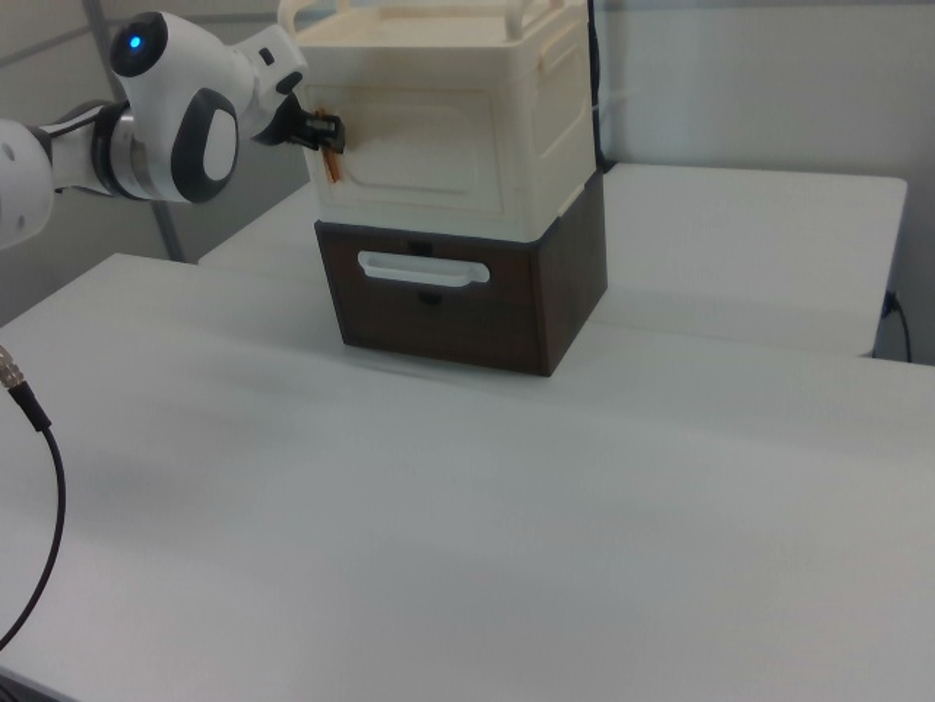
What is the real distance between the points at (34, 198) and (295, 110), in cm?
40.2
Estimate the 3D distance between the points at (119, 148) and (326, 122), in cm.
26.4
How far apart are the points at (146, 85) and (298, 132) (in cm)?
25.7
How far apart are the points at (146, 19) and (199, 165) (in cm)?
14.6
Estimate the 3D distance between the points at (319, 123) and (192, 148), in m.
0.229
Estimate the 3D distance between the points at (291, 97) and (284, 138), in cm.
4.8
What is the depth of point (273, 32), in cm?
97.9
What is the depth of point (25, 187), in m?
0.697
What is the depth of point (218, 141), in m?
0.900
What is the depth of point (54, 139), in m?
0.868
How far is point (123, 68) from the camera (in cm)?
85.4
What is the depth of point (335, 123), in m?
1.075
